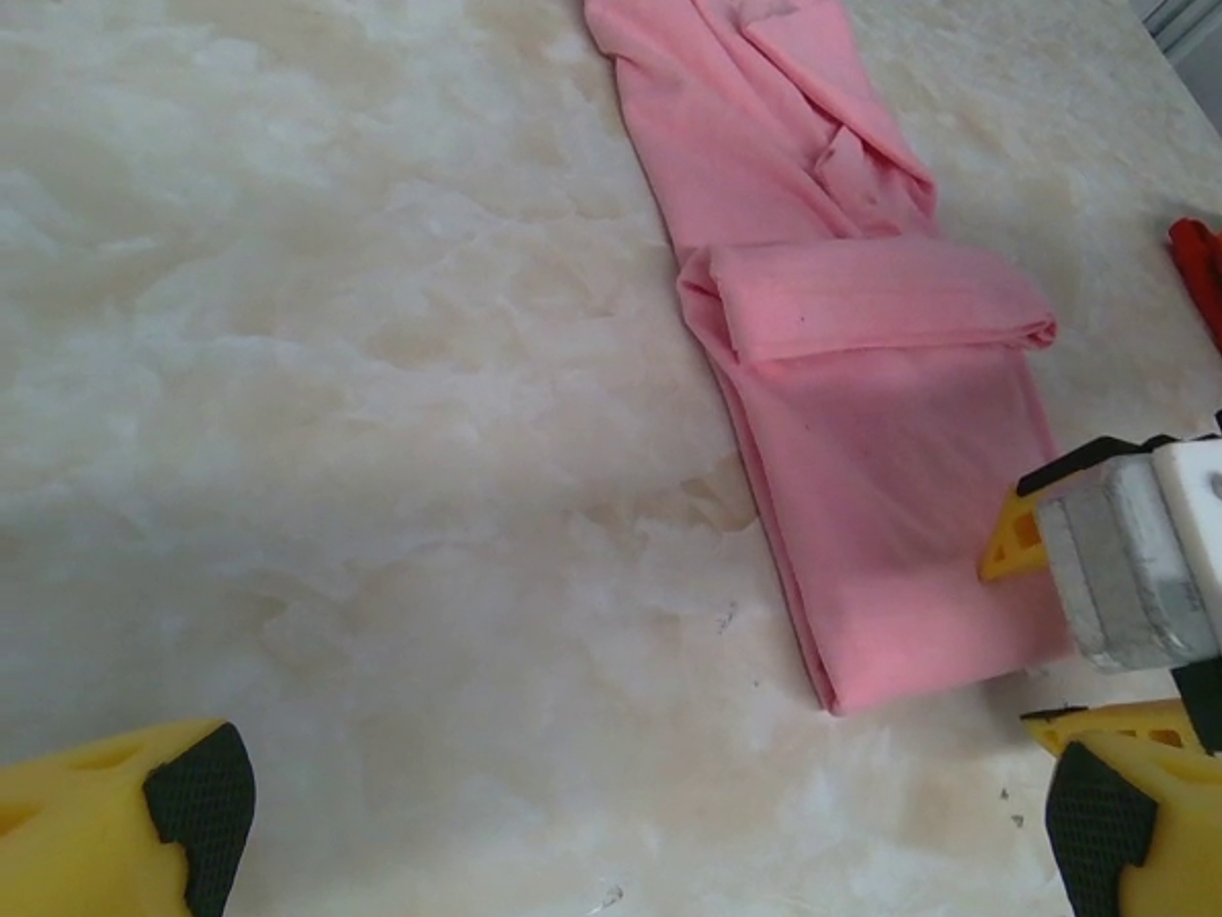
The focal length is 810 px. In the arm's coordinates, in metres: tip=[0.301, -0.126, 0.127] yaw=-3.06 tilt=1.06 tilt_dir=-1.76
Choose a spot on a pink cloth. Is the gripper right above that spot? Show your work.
Pink cloth: at (864, 341)
Going straight down, the gripper lands at: (428, 858)
Gap right in the picture ≈ 0.123 m
Gap up in the picture ≈ 0.172 m
Picture right, in the arm's axes = (cos(yaw), sin(yaw)) = (cos(-3.06), sin(-3.06)) = (-0.997, -0.082)
Picture up, in the arm's axes = (-sin(yaw), cos(yaw)) = (0.082, -0.997)
Move = gap right * picture right + gap up * picture up = 0.123 * (-0.997, -0.082) + 0.172 * (0.082, -0.997) = (-0.109, -0.182) m
New position = tip + move = (0.301, -0.126) + (-0.109, -0.182) = (0.192, -0.308) m
Length of the move = sqrt((-0.109)^2 + (-0.182)^2) = 0.212 m
Lined up (within 0.02 m)? 0.212 >= 0.02, so no
